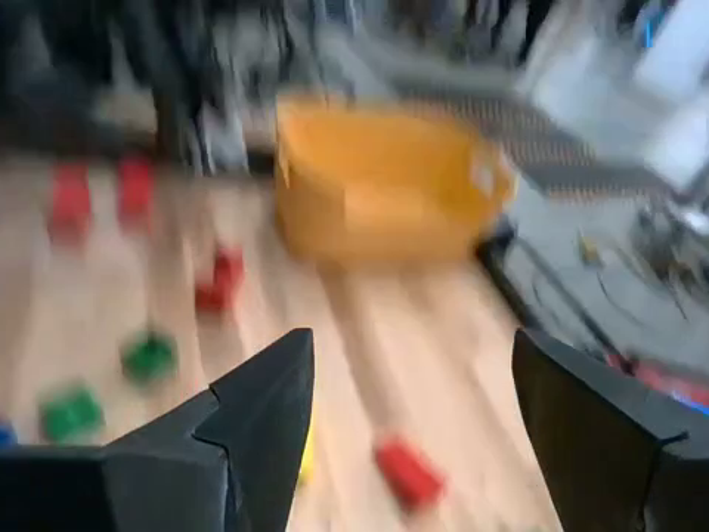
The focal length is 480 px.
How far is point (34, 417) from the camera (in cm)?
33.9
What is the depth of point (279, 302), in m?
0.490
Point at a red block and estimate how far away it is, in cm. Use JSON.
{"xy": [414, 481], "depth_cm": 36.4}
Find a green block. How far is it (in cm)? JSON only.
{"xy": [70, 413], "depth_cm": 32.9}
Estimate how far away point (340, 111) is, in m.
0.605
